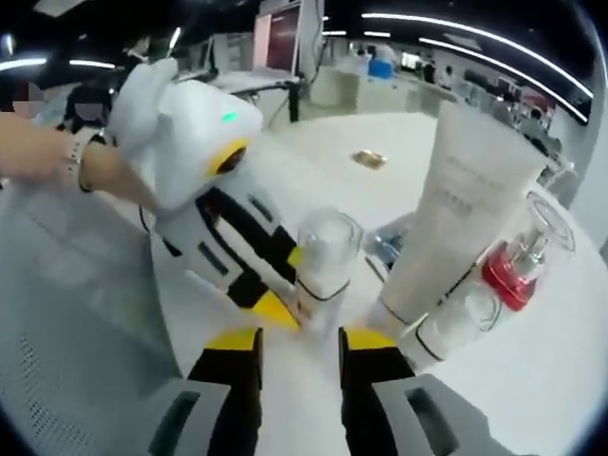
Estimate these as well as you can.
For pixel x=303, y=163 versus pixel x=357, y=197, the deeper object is pixel x=303, y=163.
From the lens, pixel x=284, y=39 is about 18.2 inches away.
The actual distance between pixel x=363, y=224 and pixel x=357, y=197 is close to 2.4 inches.
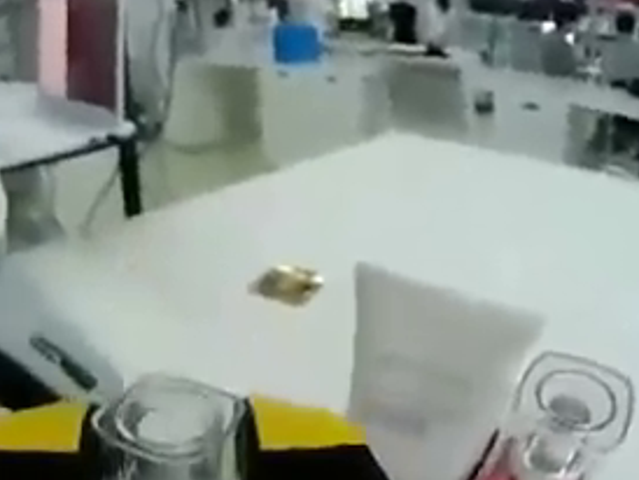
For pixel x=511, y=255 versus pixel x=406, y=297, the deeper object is pixel x=511, y=255.
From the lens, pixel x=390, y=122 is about 86.4 inches away.
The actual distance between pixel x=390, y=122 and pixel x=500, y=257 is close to 66.6 inches.
